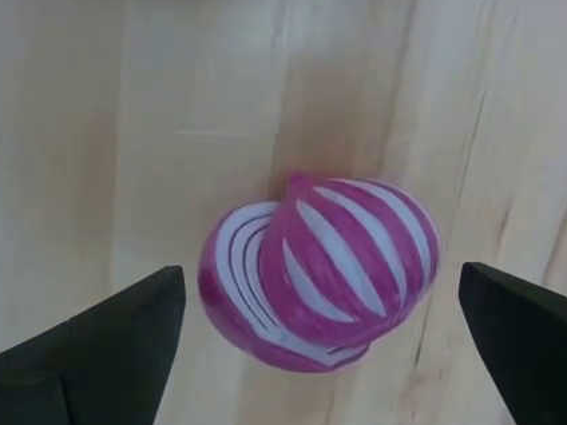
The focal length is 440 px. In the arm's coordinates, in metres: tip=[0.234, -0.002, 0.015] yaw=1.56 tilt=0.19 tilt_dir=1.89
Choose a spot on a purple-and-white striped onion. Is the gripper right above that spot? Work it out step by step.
Purple-and-white striped onion: pixel (320, 273)
Where the gripper would land: (324, 280)
Gap right in the image ≈ -0.003 m
Gap up in the image ≈ 0.005 m
Image right, in the arm's axes = (cos(yaw), sin(yaw)) = (cos(1.56), sin(1.56)) = (0.011, 1.000)
Image up, in the arm's axes = (-sin(yaw), cos(yaw)) = (-1.000, 0.011)
Move = gap right × image right + gap up × image up = -0.003 × (0.011, 1.000) + 0.005 × (-1.000, 0.011) = (-0.005, -0.003) m
Target = tip + move = (0.234, -0.002) + (-0.005, -0.003) = (0.229, -0.005) m
Length of the move = √((-0.005)² + (-0.003)²) = 0.006 m
Lined up (within 0.02 m)? 0.006 < 0.02, so yes
